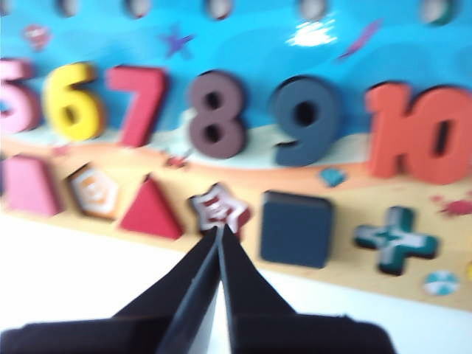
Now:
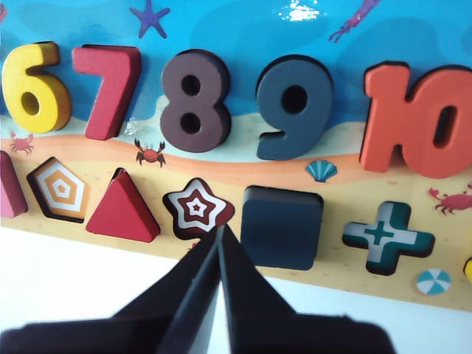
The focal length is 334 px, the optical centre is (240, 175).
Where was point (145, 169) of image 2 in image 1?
[172, 174]
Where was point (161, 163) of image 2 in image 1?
[186, 169]
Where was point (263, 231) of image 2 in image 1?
[278, 233]
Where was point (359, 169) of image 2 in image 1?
[367, 177]
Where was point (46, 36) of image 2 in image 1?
[83, 57]
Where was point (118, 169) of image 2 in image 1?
[147, 174]
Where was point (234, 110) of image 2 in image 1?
[252, 122]
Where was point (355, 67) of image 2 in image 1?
[359, 85]
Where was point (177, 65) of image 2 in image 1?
[201, 83]
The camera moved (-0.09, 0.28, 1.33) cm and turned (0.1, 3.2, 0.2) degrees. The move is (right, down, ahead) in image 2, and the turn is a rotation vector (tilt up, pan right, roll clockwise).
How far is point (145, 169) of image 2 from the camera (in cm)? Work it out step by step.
Match in image 1: (172, 174)
Lens distortion: small
Without the rotation = (172, 174) rotated by (-0.1, -3.2, -0.2) degrees = (152, 175)
Parallax in x = 152 - 145 = 7 px, too small to triangulate
Depth by eye ≈ 14.9 cm
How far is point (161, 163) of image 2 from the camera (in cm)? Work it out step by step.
Match in image 1: (186, 169)
Lens distortion: small
Without the rotation = (186, 169) rotated by (-0.1, -3.2, -0.2) degrees = (167, 170)
Parallax in y = 170 - 163 = 7 px, too small to triangulate
Depth by eye ≈ 14.6 cm
